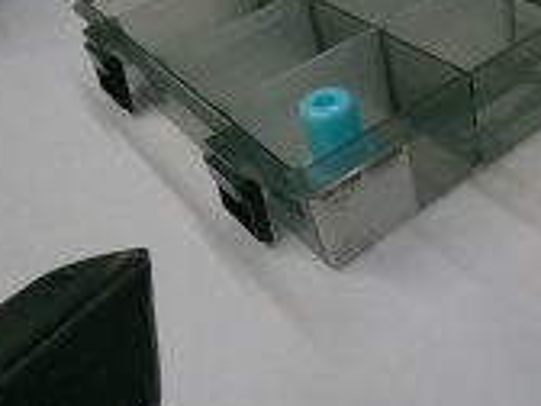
Work out how far the spot at pixel (474, 265) is from the camera's viewpoint.
It's 20.5 centimeters away.
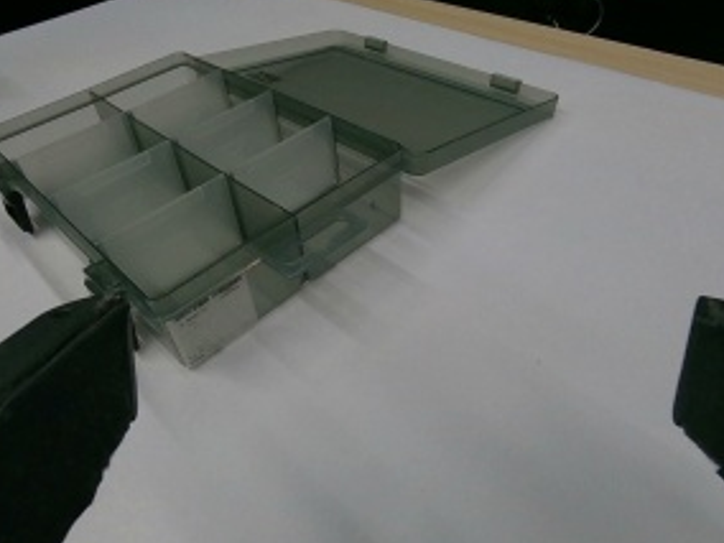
Work out how far the spot at pixel (355, 495) is from the camera's viewpoint.
It's 17.7 centimeters away.
